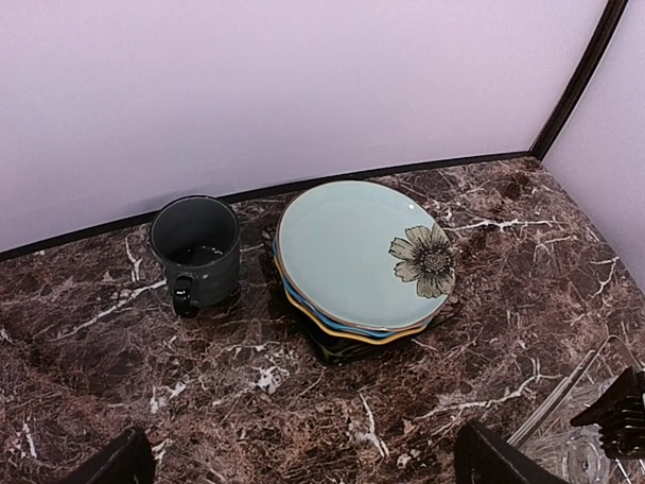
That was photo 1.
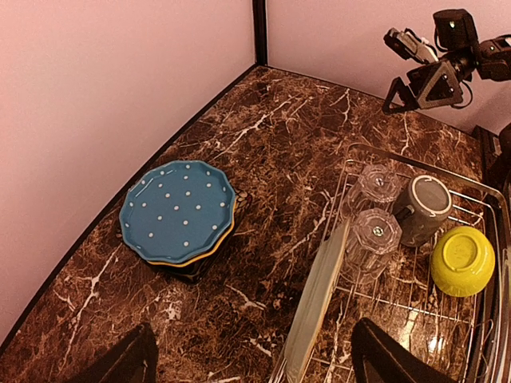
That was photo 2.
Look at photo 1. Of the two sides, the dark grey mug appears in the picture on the left.
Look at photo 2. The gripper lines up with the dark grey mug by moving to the right.
